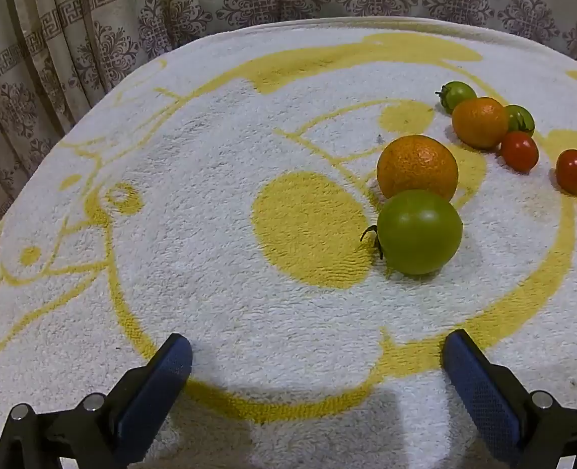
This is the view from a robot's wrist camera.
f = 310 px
The green tomato located at [419, 231] sits 10.4 cm from the camera.
The point at [190, 151] sits 19.4 cm from the camera.
The mandarin located at [417, 168] sits 12.1 cm from the camera.
The point at [507, 175] sits 15.4 cm from the camera.
The point at [274, 69] sits 26.0 cm from the camera.
